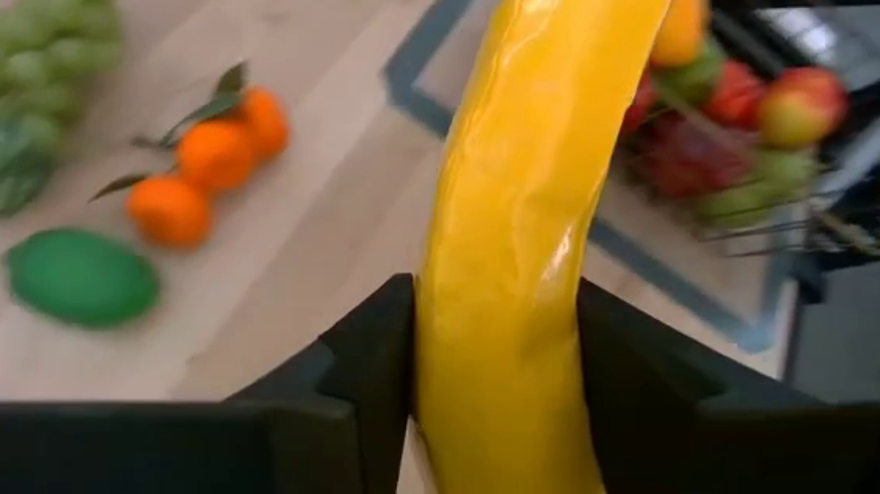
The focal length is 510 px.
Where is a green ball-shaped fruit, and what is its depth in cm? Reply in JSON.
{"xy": [85, 281], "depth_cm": 23.9}
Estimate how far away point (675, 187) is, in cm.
41.7
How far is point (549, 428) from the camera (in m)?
0.087
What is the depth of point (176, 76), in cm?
33.2
